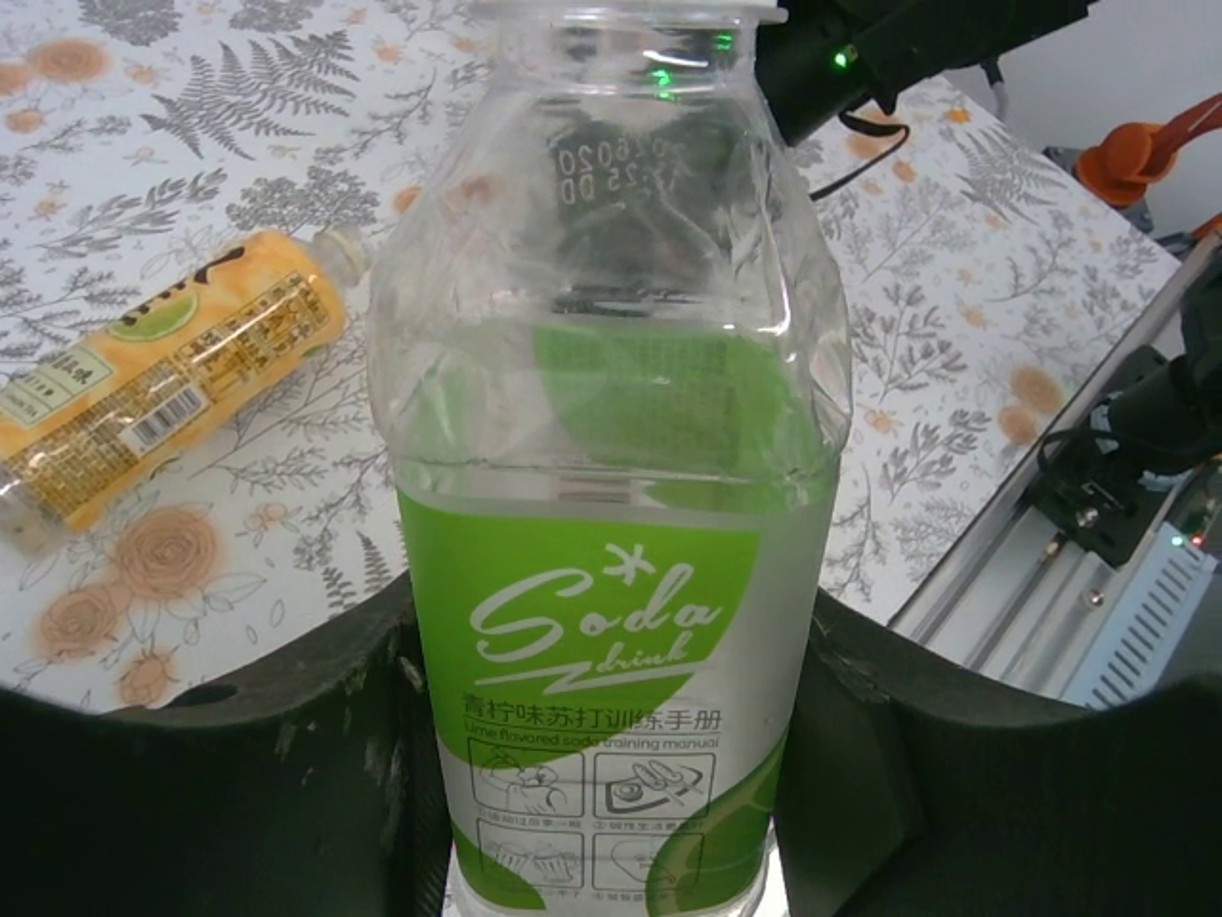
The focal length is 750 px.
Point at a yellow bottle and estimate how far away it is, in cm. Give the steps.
Location: (155, 381)
Edges: (127, 314), (214, 428)
Apparent span = √((214 − 127)² + (428 − 314)²) = 143 px
Physical span ≈ 5.9 cm
Depth = focal length × physical span / apparent span = 750 × 5.9 / 143 = 30.9 cm
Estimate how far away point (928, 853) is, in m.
0.062
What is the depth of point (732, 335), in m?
0.077
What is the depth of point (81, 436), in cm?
29.4
